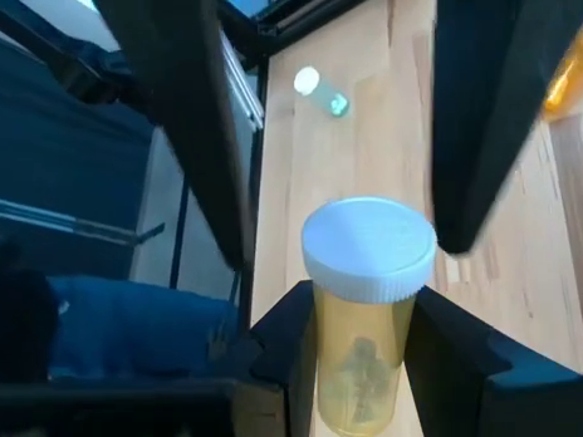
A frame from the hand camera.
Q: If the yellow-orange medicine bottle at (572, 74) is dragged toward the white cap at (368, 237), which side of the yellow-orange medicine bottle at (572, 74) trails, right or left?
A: right
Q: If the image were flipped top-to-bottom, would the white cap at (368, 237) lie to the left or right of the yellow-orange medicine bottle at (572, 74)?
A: left
